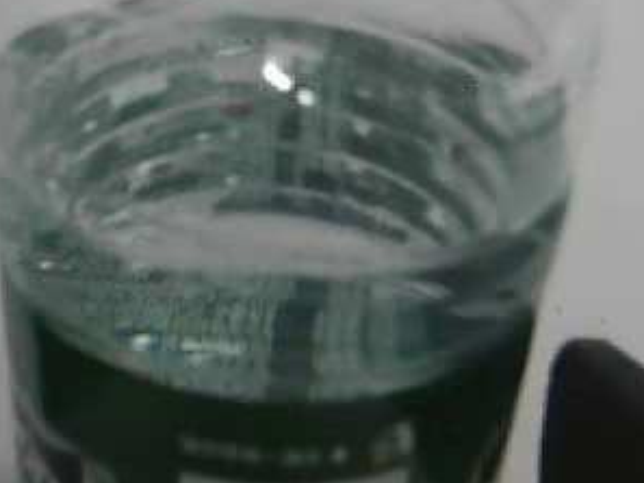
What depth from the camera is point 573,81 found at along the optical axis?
30.3cm

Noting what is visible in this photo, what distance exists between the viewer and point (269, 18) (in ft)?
1.062

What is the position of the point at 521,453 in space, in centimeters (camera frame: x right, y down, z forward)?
(3.4, 3.6, 19.7)

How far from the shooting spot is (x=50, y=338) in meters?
0.100

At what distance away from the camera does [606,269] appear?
0.237m

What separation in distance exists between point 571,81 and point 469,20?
1.75 inches

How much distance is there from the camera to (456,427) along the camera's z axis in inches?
4.18

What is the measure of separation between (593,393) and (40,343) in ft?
0.171

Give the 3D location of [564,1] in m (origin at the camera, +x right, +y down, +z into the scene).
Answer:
(0.077, -0.077, 0.346)

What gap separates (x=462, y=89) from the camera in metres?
0.293

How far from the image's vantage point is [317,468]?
10.0cm

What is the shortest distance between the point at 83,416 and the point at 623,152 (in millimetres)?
202

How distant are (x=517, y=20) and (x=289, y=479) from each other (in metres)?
0.258

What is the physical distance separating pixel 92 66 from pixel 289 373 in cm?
20.5

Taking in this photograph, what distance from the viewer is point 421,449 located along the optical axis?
10.4 cm

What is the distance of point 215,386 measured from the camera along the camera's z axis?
0.095 metres

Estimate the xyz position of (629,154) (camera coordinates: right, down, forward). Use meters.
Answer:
(0.075, -0.022, 0.274)
